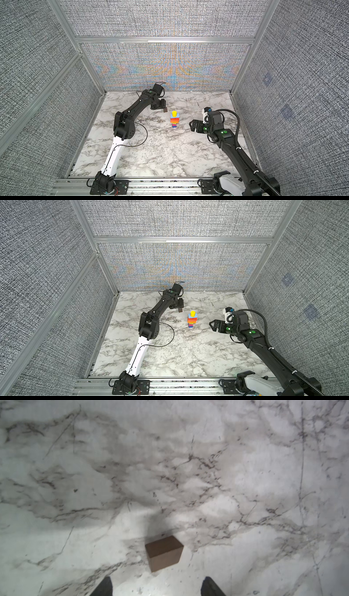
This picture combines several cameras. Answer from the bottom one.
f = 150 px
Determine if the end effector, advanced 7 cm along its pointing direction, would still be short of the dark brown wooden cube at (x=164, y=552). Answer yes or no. No
